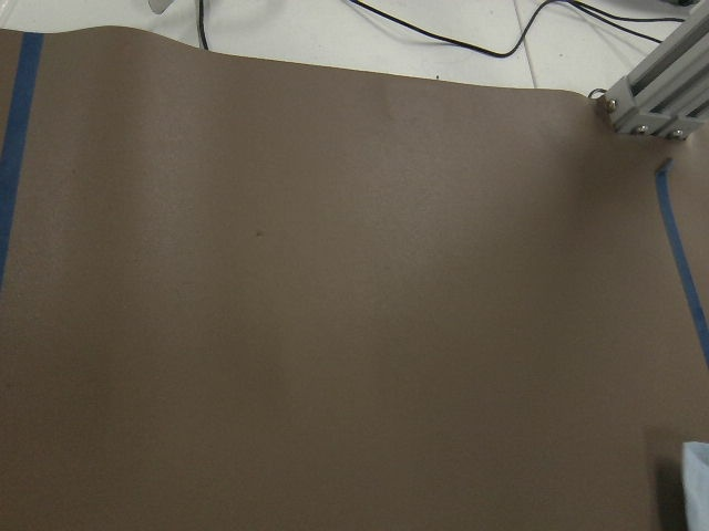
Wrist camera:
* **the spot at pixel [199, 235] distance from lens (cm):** 26.7
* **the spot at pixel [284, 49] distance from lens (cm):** 45.8
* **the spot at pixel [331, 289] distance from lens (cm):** 27.5
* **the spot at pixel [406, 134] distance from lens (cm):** 32.5
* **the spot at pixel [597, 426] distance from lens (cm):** 28.4
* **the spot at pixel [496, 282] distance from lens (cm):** 30.2
